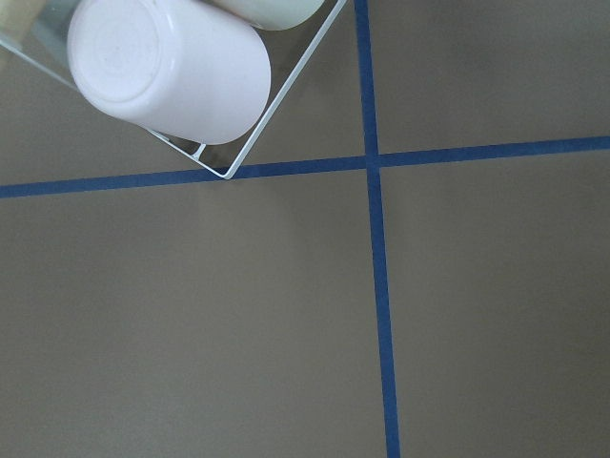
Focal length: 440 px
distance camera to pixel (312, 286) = 34.0 centimeters
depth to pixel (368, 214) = 33.7 centimeters
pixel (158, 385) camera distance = 34.9 centimeters
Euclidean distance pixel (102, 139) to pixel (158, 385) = 20.0 centimeters
